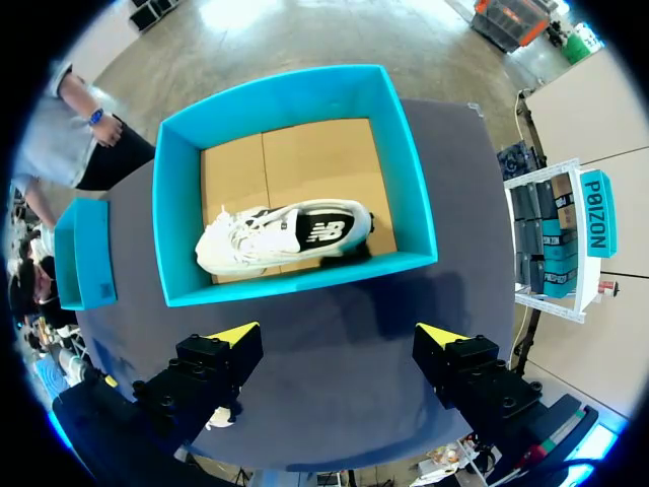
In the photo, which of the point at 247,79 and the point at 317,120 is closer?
the point at 317,120

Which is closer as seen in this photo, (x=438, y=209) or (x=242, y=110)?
(x=242, y=110)

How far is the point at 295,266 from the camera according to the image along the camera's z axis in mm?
367

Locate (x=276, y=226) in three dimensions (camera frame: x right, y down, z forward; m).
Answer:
(-0.078, -0.029, 0.259)

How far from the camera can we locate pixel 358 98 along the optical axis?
302mm

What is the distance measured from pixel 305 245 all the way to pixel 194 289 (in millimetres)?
208

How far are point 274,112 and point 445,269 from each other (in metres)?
0.43

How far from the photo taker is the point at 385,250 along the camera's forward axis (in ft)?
1.23

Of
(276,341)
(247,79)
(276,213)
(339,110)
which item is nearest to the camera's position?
(276,213)

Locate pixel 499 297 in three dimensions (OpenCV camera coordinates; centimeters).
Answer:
(37.9, 11.4, 39.1)

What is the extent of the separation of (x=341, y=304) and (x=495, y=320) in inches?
14.94

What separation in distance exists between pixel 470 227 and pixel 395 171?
215 mm

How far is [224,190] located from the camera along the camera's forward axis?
0.35 meters

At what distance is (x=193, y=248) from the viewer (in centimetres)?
31.2

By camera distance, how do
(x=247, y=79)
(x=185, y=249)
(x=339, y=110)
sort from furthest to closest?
(x=247, y=79) > (x=339, y=110) > (x=185, y=249)

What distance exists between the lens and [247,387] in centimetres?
37.1

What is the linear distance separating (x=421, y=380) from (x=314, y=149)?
53.1 centimetres

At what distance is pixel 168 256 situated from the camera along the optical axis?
9.54 inches

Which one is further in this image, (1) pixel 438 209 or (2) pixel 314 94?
(1) pixel 438 209

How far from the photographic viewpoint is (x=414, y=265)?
238 millimetres

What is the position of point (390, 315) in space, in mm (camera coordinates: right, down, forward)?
(98, 123, 379)

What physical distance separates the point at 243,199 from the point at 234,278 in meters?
0.15

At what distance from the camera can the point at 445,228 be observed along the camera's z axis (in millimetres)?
380
